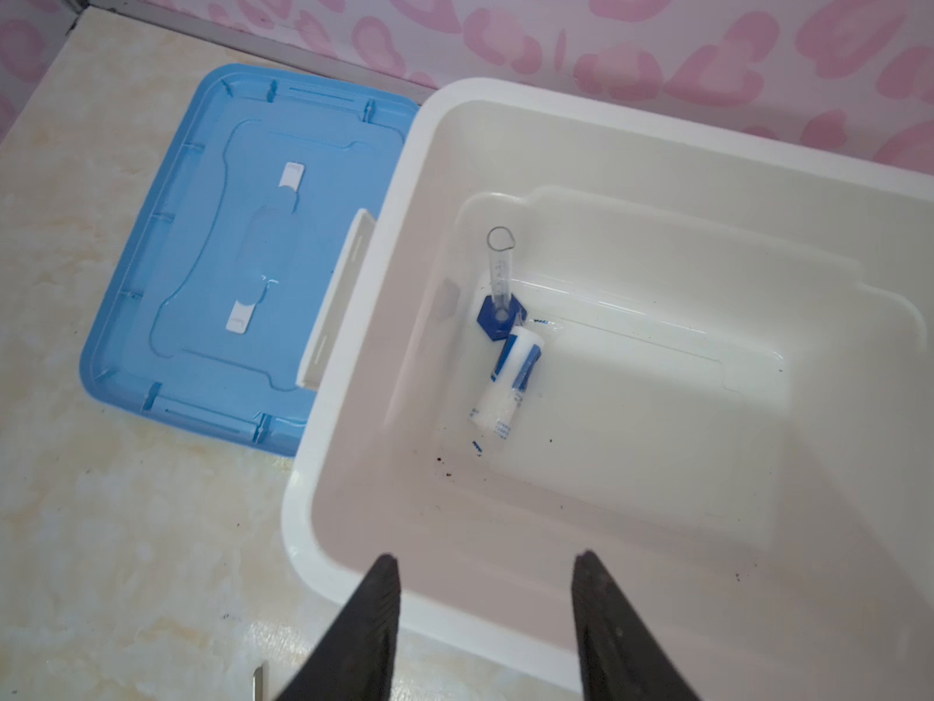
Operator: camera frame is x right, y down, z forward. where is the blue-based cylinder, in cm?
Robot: 1.3, -4.8, 30.4
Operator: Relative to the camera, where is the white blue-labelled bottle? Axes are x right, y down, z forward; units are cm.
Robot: 2.3, 1.8, 30.9
